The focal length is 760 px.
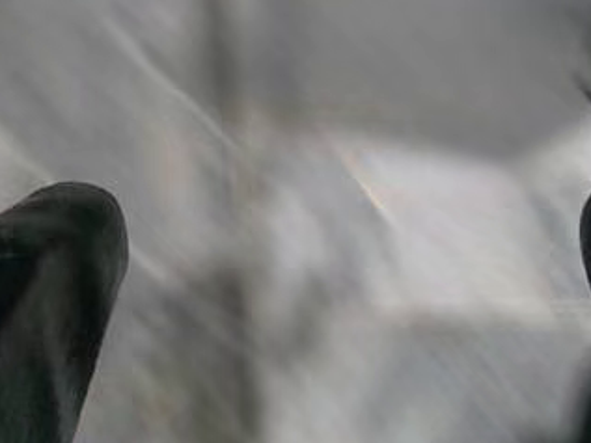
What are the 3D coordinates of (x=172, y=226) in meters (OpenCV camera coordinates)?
(-0.114, 0.004, 0.711)

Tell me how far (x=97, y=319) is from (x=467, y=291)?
0.570 meters

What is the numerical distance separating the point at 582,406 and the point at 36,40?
642mm

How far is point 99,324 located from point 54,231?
0.052 ft

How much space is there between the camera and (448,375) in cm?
63.2

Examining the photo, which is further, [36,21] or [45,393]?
[36,21]

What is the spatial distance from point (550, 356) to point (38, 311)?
23.49 inches

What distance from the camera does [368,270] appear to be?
65.7 cm

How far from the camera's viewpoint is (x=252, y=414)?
66.7 cm

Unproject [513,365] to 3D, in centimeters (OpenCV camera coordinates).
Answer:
(17.9, 11.8, 62.0)

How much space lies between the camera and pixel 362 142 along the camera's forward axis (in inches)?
26.47

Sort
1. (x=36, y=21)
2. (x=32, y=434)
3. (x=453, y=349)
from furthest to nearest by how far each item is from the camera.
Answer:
1. (x=36, y=21)
2. (x=453, y=349)
3. (x=32, y=434)

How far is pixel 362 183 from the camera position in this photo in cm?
66.7

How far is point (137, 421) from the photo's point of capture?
69.0cm

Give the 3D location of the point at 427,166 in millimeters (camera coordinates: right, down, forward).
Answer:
(116, -48, 654)

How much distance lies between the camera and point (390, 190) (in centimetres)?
66.0

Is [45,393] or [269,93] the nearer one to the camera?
[45,393]

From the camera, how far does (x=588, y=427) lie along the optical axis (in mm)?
601

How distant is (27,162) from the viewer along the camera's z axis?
2.599ft

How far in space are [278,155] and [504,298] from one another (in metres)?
0.236

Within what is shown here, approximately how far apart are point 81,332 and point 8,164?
0.769m

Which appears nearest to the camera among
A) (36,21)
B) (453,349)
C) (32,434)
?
(32,434)

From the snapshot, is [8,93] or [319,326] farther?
[8,93]
